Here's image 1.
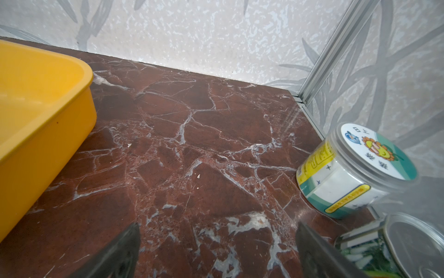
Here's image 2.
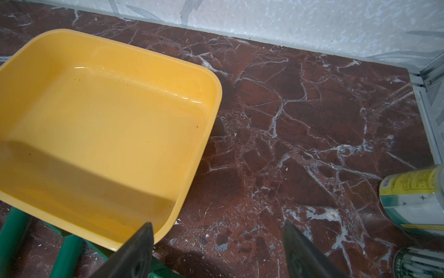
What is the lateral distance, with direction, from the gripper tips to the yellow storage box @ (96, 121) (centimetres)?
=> The side-to-side move that centers the gripper on the yellow storage box @ (96, 121) is 22.6 cm to the left.
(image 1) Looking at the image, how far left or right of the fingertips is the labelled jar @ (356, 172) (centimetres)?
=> Taken left-right from the claw, the labelled jar @ (356, 172) is located 14.3 cm to the right.
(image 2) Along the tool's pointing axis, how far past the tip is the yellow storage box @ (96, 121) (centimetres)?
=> The along-axis distance from the fingertips to the yellow storage box @ (96, 121) works out to 20.9 cm.
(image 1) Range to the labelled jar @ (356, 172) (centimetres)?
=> The picture puts the labelled jar @ (356, 172) at a depth of 16.2 cm.
